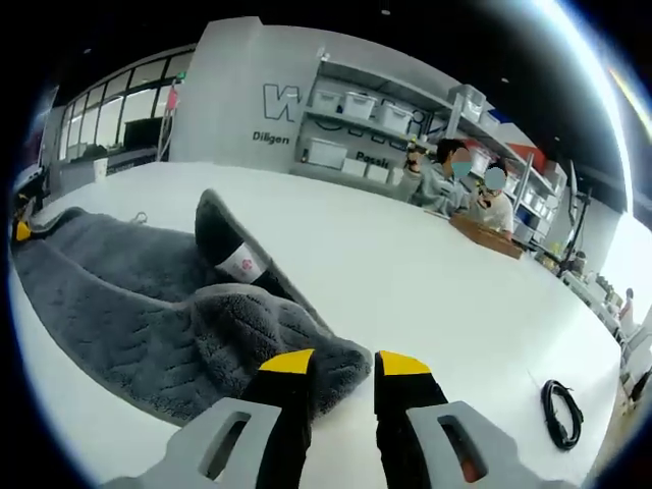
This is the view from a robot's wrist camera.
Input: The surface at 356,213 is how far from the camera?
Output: ~580mm.
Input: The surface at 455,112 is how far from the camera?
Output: ~1681mm.
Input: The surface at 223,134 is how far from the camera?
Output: ~2069mm.
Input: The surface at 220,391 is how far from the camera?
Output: ~104mm.
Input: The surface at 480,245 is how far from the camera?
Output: ~719mm.
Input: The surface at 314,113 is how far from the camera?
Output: ~1704mm.
